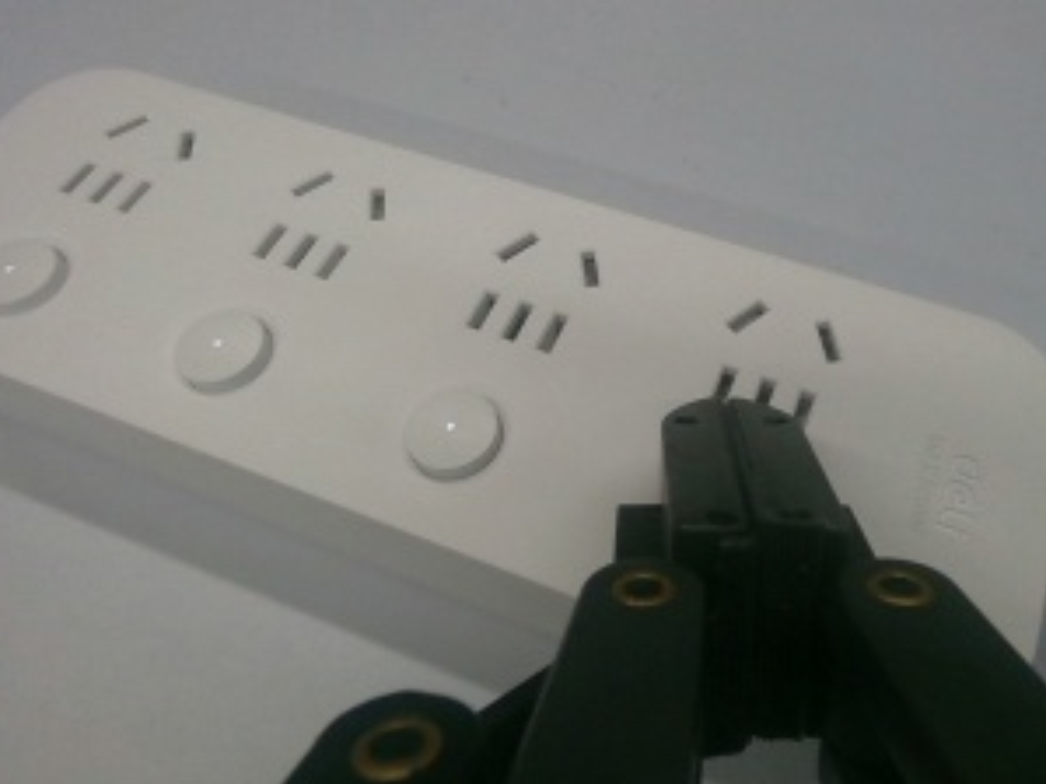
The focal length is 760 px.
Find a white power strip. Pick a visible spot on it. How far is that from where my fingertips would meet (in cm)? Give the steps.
Where the fingertips would meet: at (699, 464), depth ≈ 11.2 cm
White power strip: at (365, 334), depth ≈ 12.8 cm
Forward = object depth − fingertip depth = 12.8 − 11.2 = 1.6 cm
Right of the fingertips ≈ -5.5 cm
Down from the fingertips ≈ -2.1 cm
Distance = √(forward² + right² + down²) = √(1.6² + (-5.5)² + (-2.1)²) = 6.1 cm
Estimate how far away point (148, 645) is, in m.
0.133
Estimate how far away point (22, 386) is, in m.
0.126
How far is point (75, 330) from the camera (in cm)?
12.8
